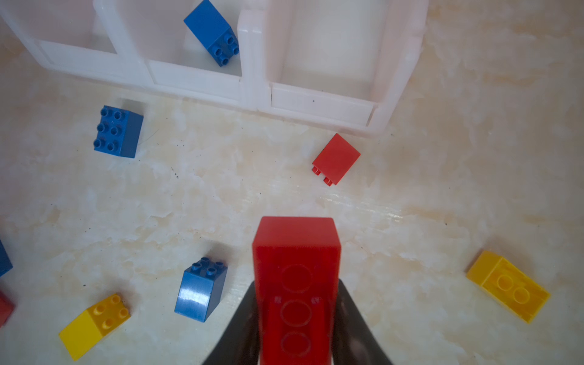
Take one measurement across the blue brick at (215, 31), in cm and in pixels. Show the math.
Real size ≈ 3.2 cm
Opposite edges: (201, 43), (227, 22)
Apparent size = √((227 - 201)² + (43 - 22)²) = 33 px
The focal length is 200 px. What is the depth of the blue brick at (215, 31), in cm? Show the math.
Distance from the camera = focal length · real size / apparent size = 200 · 3.2 / 33 = 19.4 cm
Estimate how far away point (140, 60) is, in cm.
18.7
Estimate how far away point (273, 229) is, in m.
0.08
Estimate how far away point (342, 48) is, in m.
0.22
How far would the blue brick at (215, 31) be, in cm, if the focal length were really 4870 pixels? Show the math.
Distance from the camera = focal length · real size / apparent size = 4870 · 3.2 / 33 = 472.2 cm
